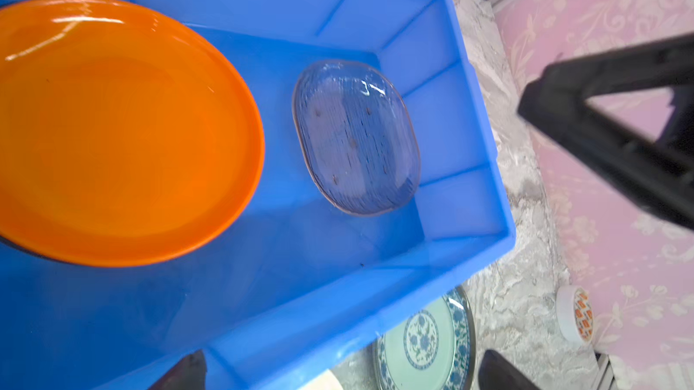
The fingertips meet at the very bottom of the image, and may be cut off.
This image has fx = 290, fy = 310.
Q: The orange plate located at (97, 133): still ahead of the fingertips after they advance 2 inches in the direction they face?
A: Yes.
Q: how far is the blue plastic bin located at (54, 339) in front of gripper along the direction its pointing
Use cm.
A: About 4.7 centimeters.
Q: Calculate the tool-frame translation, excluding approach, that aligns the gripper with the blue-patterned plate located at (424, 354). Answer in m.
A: Right 0.090 meters, down 0.186 meters.
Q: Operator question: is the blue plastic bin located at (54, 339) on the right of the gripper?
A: No.
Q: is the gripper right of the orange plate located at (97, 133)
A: Yes.
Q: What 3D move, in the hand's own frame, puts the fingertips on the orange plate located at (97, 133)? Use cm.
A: Left 13.7 centimeters, up 4.5 centimeters, forward 10.5 centimeters.
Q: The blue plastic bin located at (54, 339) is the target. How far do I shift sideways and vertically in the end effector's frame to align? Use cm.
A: Left 15.0 centimeters, down 4.3 centimeters.
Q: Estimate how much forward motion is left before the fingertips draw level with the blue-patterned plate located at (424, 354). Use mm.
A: About 145 millimeters.
